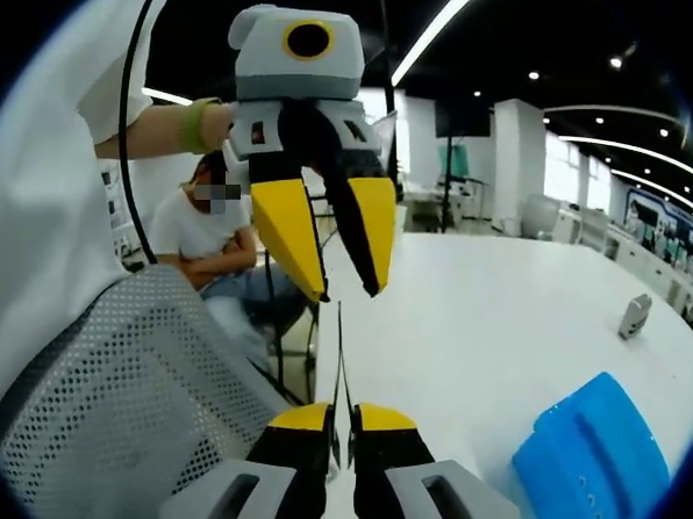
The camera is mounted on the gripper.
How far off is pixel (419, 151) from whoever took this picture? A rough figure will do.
Close to 381 centimeters.
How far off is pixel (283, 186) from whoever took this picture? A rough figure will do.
Close to 9 centimeters.
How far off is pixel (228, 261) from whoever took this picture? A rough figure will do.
Close to 83 centimeters.
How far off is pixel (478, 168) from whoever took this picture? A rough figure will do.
Close to 384 centimeters.
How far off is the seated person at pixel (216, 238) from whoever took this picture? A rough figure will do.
Close to 81 centimeters.
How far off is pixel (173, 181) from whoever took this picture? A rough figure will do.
Close to 279 centimeters.
